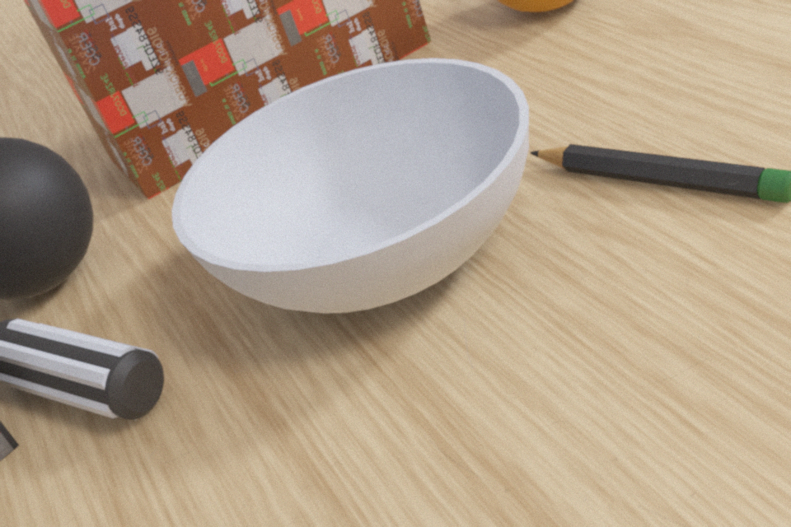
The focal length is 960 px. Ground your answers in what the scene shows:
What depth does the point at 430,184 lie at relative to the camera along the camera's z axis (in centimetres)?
37.4

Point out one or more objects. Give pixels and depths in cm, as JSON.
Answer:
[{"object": "pencil", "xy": [673, 171], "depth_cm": 33.0}]

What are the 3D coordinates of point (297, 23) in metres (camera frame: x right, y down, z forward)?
(-0.046, -0.112, 0.448)

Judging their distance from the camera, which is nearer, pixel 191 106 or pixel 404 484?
pixel 404 484

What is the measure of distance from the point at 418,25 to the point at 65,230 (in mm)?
206

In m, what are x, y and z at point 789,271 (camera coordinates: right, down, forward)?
(0.118, 0.002, 0.288)

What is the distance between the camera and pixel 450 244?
11.45 inches

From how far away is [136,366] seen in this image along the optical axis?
1.019 ft

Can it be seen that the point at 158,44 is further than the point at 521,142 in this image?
Yes

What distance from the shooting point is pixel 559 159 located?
35.8 cm

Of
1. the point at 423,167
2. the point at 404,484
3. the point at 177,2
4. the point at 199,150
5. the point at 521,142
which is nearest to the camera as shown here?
the point at 404,484

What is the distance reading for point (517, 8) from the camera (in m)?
0.47

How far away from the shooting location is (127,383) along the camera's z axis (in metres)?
0.31

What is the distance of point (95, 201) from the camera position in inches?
18.11

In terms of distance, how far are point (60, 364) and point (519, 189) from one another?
17.6 cm

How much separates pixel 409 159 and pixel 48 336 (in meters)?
0.15

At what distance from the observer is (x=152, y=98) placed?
16.78 inches

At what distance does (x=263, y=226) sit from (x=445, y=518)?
0.15 meters
